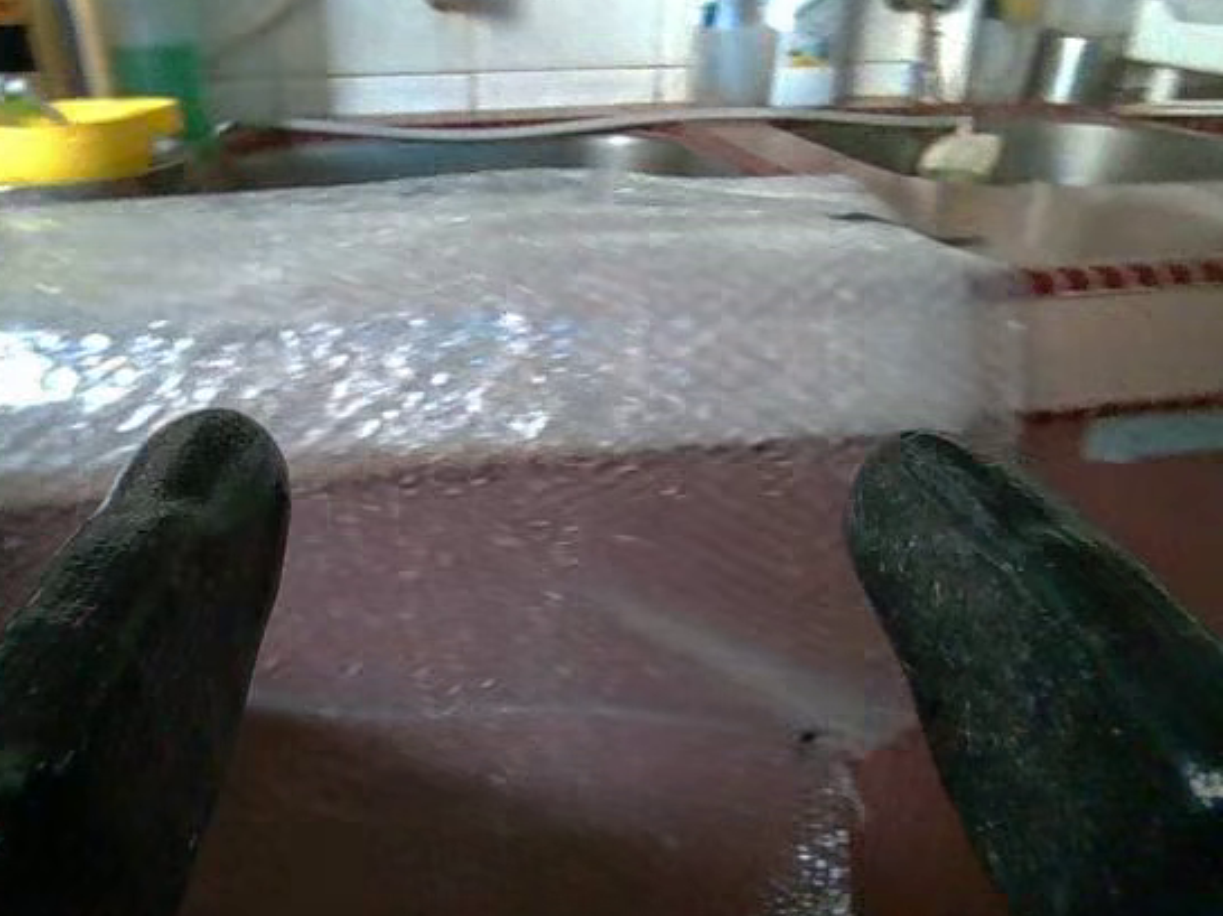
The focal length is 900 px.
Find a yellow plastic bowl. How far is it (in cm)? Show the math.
Position in the image: (106, 142)
Endpoints: (44, 120), (50, 185)
Size in the image = √((50 − 44)² + (185 − 120)²) = 65 px
True size ≈ 3.6 cm
Depth = focal length × true size / size in the image = 900 × 3.6 / 65 = 49.8 cm
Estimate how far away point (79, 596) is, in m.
0.07
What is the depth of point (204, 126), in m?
0.72
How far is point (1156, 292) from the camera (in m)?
0.45
